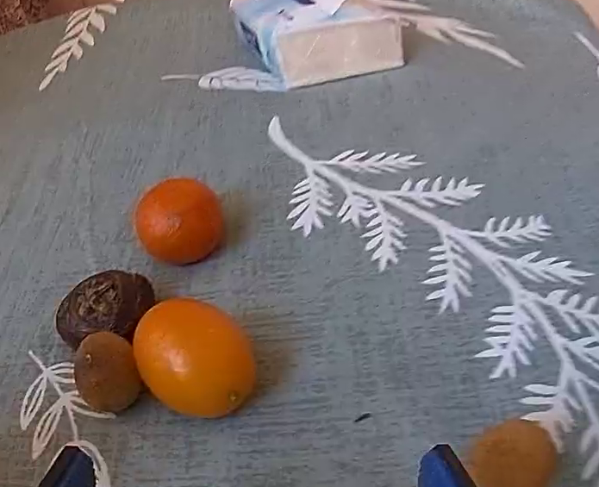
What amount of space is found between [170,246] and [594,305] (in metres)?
0.18

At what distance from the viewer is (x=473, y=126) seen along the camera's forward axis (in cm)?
30.1

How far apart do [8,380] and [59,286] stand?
0.180 ft

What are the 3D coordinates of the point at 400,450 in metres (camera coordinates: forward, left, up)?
(0.157, -0.033, -0.065)

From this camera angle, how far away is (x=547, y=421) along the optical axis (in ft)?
0.52

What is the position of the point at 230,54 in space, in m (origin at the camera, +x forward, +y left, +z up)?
(0.420, 0.054, 0.158)

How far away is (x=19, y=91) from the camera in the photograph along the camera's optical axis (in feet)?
1.43

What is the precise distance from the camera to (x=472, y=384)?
6.84 inches

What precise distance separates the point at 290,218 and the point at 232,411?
10.4 cm

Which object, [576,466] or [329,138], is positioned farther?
[329,138]

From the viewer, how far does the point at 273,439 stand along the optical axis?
0.17 meters

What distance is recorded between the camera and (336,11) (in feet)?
1.10

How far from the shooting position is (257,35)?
362 millimetres

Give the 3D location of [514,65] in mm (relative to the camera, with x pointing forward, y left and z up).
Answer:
(366, -164, 139)

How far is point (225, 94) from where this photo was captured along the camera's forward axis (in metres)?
0.36

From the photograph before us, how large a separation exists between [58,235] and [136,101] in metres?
0.15

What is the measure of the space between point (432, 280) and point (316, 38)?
200 millimetres

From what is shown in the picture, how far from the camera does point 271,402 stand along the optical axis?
17.6 cm

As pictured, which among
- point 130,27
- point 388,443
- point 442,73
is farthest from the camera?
point 130,27

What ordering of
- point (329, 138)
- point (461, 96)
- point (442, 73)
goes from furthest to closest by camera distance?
1. point (442, 73)
2. point (461, 96)
3. point (329, 138)

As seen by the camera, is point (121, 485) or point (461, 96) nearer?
point (121, 485)

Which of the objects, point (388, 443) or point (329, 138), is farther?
point (329, 138)

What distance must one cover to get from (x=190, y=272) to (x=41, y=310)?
0.07 m
